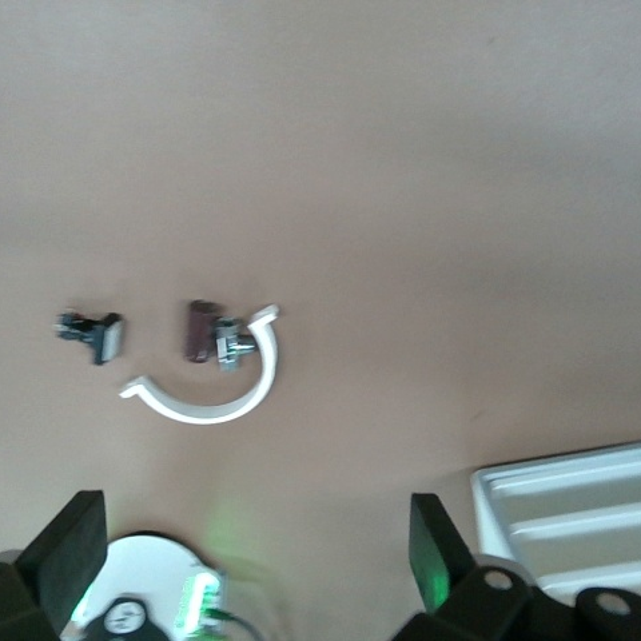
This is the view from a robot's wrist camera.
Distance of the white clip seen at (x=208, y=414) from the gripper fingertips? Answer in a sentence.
That's about 43.9 cm.
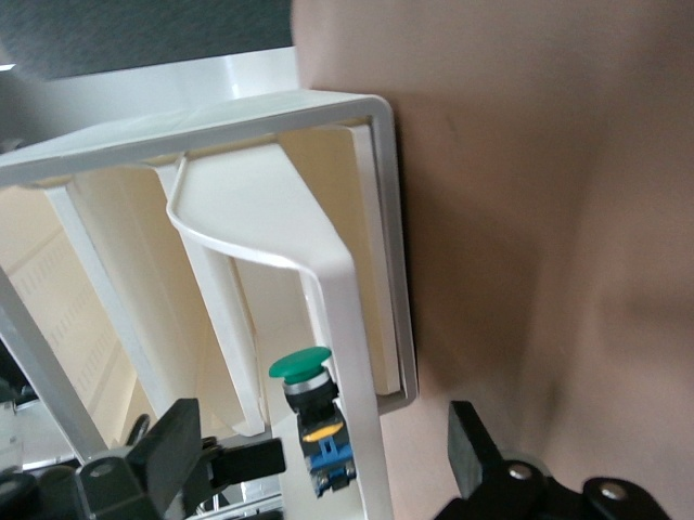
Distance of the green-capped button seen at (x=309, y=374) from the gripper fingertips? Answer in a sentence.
That's about 7.9 cm.
